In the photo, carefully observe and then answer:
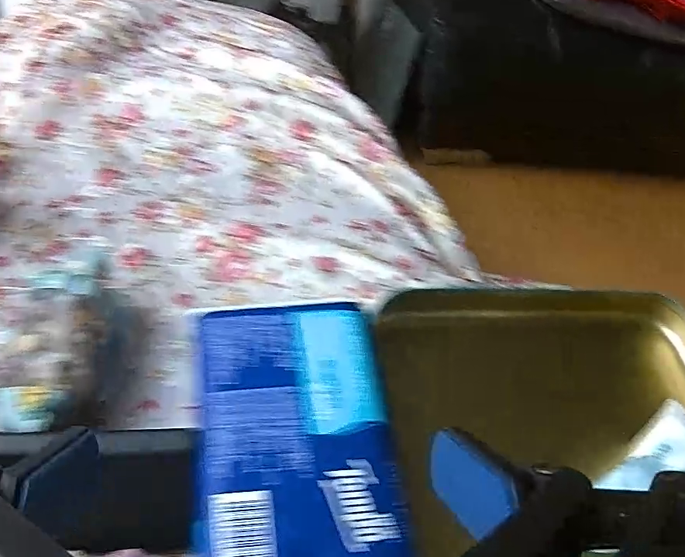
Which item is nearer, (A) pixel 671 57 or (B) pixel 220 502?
(B) pixel 220 502

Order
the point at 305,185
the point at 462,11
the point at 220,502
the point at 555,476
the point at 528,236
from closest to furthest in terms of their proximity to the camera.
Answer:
1. the point at 555,476
2. the point at 220,502
3. the point at 305,185
4. the point at 462,11
5. the point at 528,236

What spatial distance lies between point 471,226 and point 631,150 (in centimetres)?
48.4

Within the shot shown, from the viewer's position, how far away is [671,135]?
45.89 inches

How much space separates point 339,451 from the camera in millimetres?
259

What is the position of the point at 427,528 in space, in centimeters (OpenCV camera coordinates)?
(4.9, 13.5, 29.5)

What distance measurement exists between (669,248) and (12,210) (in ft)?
3.95

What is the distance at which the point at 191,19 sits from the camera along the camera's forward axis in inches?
28.16

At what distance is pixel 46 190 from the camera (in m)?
0.45

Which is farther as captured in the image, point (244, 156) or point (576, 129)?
point (576, 129)

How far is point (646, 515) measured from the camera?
3.25 inches

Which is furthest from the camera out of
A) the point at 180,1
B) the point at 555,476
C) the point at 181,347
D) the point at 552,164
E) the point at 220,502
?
the point at 552,164

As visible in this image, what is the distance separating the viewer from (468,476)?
0.12 m

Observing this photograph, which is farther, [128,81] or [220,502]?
[128,81]

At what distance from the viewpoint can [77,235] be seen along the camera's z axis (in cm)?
42.1

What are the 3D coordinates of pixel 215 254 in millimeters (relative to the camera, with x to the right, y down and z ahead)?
(-92, -18, 414)

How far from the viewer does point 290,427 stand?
264 millimetres

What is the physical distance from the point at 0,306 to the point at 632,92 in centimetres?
117.8

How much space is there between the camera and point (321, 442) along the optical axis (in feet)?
0.86

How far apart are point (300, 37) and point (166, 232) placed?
41.3 cm

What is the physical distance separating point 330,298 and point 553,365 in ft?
0.55

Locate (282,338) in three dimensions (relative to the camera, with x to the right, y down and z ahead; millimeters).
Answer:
(-31, 31, 300)

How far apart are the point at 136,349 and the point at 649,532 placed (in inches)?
13.12
